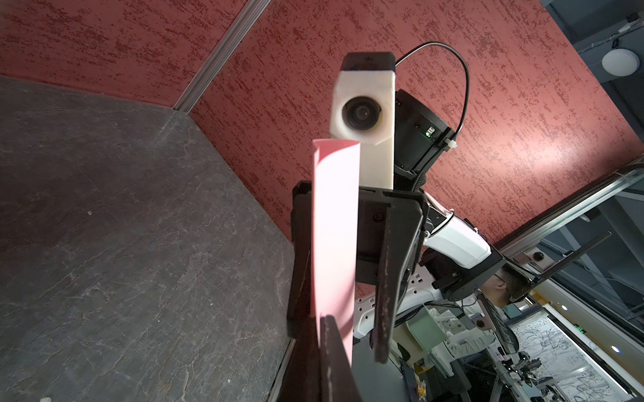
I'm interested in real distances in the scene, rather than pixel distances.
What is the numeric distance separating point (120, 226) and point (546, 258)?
103.1 cm

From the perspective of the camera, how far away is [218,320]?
16.91 inches

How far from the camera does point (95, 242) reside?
1.157 feet

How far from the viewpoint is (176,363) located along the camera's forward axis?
339 millimetres

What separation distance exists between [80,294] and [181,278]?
138 millimetres

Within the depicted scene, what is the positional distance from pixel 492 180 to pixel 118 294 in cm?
90.8

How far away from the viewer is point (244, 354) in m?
0.427

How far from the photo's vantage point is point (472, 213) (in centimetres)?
70.9

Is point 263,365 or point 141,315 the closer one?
point 141,315

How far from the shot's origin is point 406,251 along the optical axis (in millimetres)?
124

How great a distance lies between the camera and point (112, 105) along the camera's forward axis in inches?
21.72

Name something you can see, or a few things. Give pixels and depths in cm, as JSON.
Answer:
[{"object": "paper", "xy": [334, 222], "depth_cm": 8.4}]

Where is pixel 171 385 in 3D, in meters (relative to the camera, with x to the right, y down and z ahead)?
(-0.210, 0.247, 0.319)

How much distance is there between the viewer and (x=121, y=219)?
405 millimetres

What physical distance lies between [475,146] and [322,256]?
76.4cm

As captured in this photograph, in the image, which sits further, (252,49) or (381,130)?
(252,49)

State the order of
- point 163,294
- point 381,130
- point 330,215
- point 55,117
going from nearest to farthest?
1. point 330,215
2. point 381,130
3. point 163,294
4. point 55,117

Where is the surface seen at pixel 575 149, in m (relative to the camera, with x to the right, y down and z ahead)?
(0.708, -0.128, 0.623)
